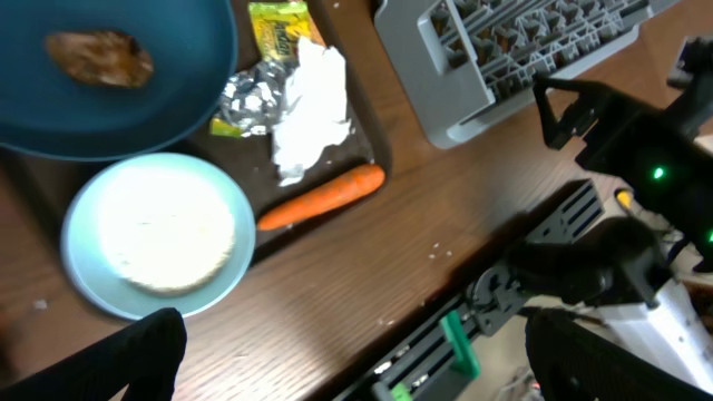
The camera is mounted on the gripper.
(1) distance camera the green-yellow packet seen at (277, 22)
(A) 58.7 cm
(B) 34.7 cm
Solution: (B)
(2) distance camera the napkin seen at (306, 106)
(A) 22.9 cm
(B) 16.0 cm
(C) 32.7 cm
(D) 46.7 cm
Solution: (C)
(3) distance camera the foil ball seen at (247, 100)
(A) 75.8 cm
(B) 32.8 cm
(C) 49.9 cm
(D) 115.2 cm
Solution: (B)
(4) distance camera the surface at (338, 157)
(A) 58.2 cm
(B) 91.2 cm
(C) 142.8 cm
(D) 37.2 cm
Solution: (D)
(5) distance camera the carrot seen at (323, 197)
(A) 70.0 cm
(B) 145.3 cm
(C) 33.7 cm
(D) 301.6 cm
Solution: (C)
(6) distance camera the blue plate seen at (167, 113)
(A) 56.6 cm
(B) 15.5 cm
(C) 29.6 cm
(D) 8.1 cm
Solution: (C)
